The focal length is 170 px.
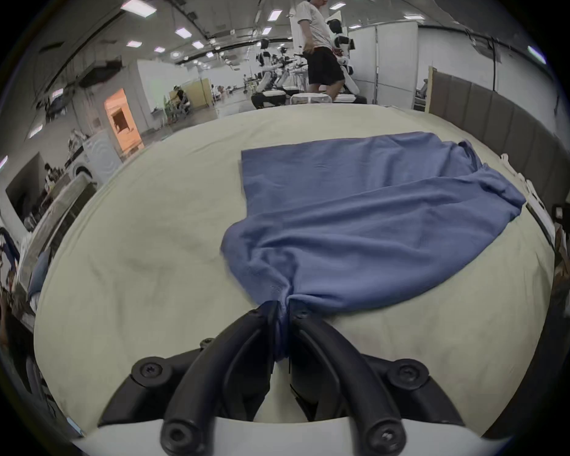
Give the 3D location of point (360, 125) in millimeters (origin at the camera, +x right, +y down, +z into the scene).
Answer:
(209, -280, 395)

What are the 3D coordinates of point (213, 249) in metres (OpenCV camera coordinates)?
(-0.070, 0.021, 0.161)

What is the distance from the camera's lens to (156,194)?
10.12 inches

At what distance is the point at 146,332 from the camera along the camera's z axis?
104mm

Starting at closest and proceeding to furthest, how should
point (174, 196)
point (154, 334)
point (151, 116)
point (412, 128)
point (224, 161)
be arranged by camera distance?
point (154, 334) < point (174, 196) < point (224, 161) < point (412, 128) < point (151, 116)

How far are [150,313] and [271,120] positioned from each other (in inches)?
22.13

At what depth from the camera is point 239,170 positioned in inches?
10.28

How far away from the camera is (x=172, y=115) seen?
4671 mm

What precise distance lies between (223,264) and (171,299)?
6.0 centimetres

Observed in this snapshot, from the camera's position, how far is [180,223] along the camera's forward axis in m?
0.193

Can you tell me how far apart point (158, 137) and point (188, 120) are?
115.6 centimetres

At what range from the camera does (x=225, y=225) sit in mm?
181

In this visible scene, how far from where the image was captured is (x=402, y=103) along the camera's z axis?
6.176 feet

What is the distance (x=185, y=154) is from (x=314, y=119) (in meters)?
0.380

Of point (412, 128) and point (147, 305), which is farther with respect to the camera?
point (412, 128)

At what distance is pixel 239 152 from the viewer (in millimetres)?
316

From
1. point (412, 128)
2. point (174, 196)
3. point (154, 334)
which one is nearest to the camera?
point (154, 334)

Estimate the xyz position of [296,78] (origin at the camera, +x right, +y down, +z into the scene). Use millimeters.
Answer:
(331, -4050, 3541)

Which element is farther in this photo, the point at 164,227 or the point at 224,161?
the point at 224,161

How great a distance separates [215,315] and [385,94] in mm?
3702

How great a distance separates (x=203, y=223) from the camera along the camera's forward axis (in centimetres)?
18.8

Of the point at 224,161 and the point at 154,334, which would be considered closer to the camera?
the point at 154,334

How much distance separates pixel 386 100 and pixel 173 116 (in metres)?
6.718
